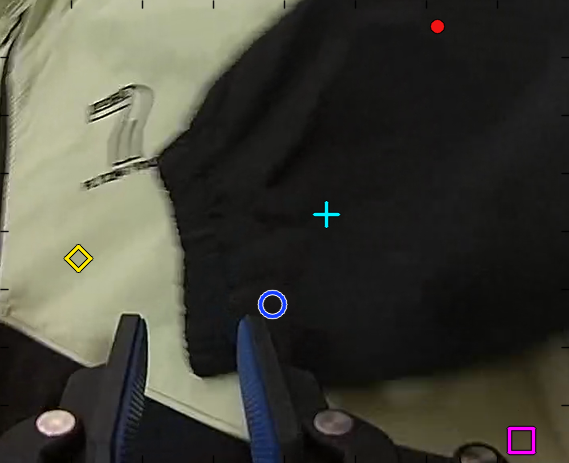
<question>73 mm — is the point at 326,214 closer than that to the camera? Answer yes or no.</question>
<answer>No</answer>
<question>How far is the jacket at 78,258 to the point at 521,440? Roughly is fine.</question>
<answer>Roughly 207 mm</answer>
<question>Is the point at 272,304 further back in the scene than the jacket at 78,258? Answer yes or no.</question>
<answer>No</answer>
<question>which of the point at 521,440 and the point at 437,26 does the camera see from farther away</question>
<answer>The point at 437,26</answer>
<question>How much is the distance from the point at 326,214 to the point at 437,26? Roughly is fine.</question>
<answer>Roughly 78 mm</answer>
